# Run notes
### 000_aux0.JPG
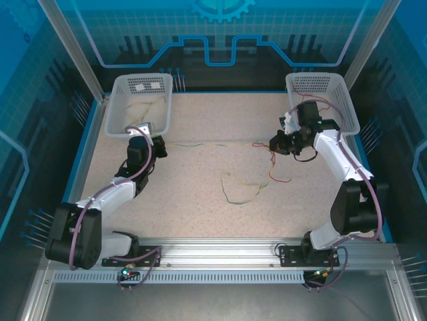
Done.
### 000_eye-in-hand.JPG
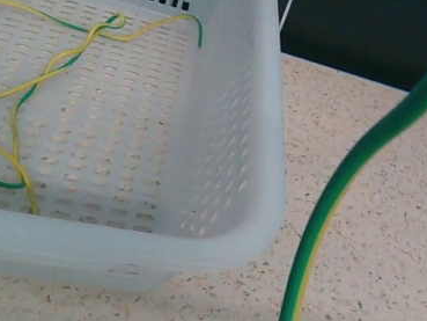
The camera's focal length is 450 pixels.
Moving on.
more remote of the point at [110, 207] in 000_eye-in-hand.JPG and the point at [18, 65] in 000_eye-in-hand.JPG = point at [18, 65] in 000_eye-in-hand.JPG
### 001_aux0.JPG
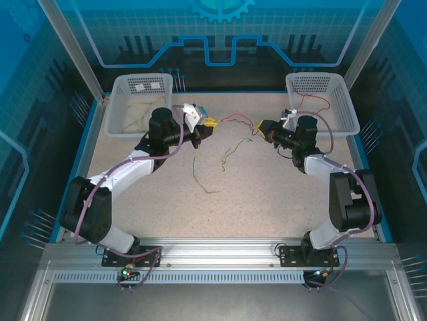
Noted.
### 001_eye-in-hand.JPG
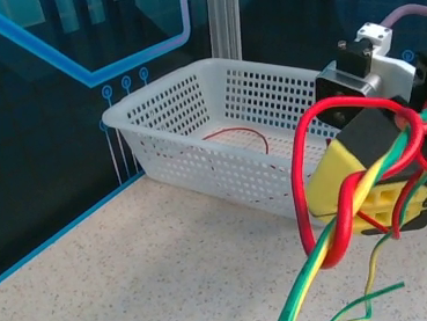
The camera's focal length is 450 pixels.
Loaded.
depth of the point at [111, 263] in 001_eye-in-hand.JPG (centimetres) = 51.4
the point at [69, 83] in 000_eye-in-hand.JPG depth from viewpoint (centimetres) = 34.1
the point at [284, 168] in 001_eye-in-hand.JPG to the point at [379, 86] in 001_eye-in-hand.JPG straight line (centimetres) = 19.1
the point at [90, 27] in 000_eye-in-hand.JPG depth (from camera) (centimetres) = 39.2
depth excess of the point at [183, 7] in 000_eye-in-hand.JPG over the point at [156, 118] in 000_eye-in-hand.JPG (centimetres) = 9.0
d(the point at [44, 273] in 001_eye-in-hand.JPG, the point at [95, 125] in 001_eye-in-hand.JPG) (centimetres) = 20.3
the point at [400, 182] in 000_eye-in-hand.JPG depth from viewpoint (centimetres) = 37.2
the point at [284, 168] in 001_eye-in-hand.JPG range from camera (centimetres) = 46.7
